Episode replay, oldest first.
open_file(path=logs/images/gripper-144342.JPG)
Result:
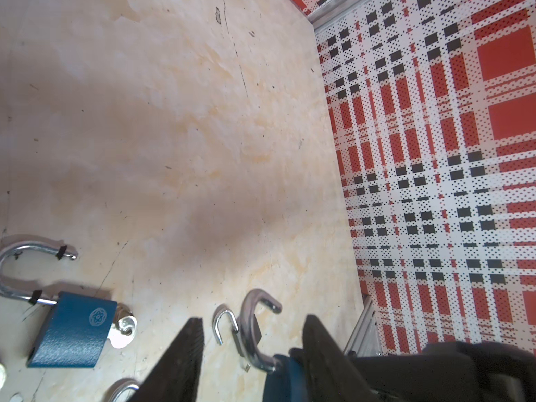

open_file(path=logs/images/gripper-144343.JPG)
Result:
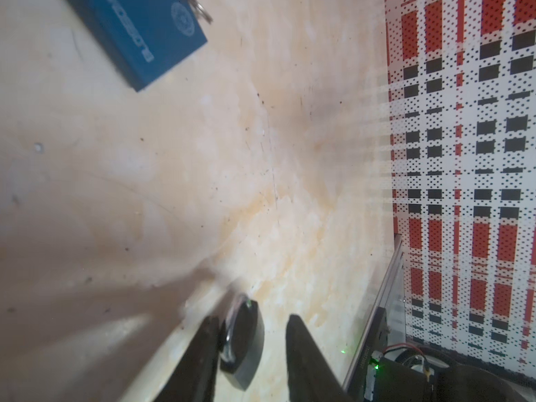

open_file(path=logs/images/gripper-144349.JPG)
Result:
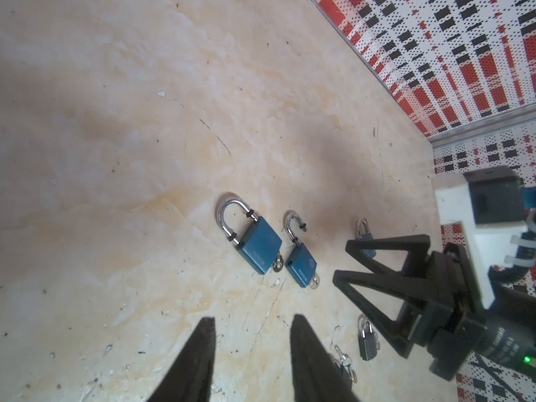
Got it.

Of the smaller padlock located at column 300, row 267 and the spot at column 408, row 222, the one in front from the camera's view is the smaller padlock located at column 300, row 267.
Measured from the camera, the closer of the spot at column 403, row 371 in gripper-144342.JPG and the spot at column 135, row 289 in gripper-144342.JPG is the spot at column 403, row 371 in gripper-144342.JPG.
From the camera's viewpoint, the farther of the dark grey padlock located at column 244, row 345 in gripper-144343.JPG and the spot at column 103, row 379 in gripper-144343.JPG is the dark grey padlock located at column 244, row 345 in gripper-144343.JPG.
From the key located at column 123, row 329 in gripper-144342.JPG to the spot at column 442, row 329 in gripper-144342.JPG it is 723 mm.
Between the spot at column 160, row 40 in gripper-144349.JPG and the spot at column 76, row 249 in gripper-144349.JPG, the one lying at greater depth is the spot at column 160, row 40 in gripper-144349.JPG.
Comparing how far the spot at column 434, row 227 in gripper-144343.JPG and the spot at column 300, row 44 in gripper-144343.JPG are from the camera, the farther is the spot at column 434, row 227 in gripper-144343.JPG.
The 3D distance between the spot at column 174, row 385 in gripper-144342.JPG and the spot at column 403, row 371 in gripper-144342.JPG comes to 100 mm.
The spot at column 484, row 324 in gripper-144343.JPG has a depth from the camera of 512 mm.
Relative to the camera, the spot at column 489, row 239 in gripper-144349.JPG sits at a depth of 174 mm.
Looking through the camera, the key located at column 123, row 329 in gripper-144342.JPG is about 160 mm away.
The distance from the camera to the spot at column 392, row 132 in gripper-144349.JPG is 574 mm.
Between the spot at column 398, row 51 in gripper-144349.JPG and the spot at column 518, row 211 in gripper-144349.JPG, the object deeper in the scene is the spot at column 398, row 51 in gripper-144349.JPG.
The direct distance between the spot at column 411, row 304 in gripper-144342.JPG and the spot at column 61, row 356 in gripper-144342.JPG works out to 726 mm.
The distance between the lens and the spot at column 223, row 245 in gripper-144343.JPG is 119 mm.
